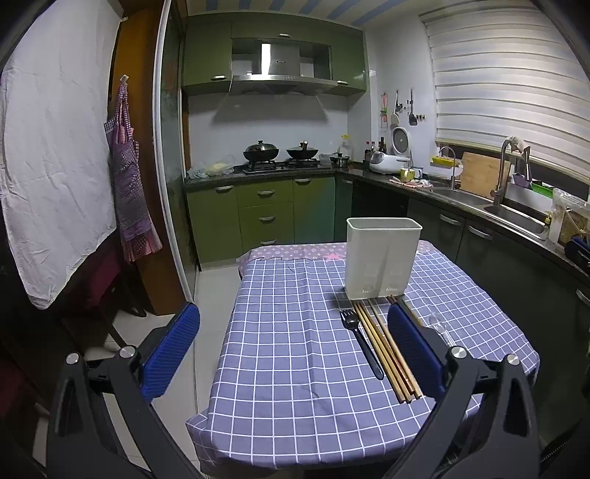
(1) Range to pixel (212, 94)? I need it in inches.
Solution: 70.6 in.
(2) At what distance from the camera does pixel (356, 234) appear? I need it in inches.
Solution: 15.2 in.
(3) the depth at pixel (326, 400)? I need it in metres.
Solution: 0.248 m.
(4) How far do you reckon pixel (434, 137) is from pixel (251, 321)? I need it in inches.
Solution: 72.8 in.
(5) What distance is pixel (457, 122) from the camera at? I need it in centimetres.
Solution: 119.0 cm.
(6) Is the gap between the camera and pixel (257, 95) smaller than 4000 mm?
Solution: Yes.
